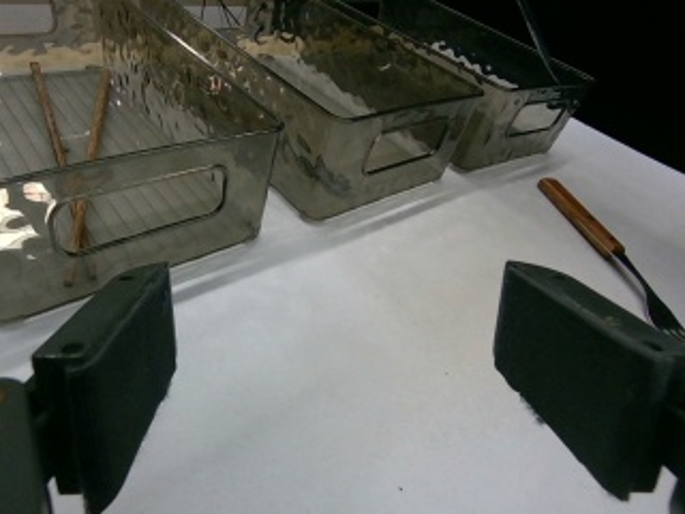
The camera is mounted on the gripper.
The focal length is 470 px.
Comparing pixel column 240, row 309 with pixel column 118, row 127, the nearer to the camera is pixel column 240, row 309.
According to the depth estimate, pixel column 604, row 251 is 0.365 m from the camera.
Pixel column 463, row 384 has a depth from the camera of 0.242 m.
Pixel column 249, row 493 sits 0.174 m from the camera.
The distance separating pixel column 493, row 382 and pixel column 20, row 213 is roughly 0.233 m.
